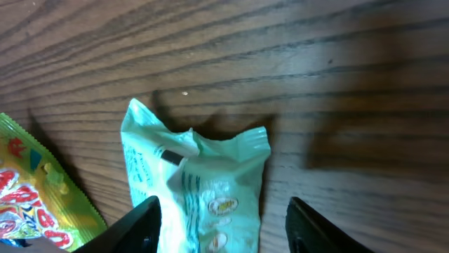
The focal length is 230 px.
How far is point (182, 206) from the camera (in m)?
0.103
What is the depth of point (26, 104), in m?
0.195
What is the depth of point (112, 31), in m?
0.127
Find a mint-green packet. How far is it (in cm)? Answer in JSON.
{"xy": [200, 172], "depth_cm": 9.9}
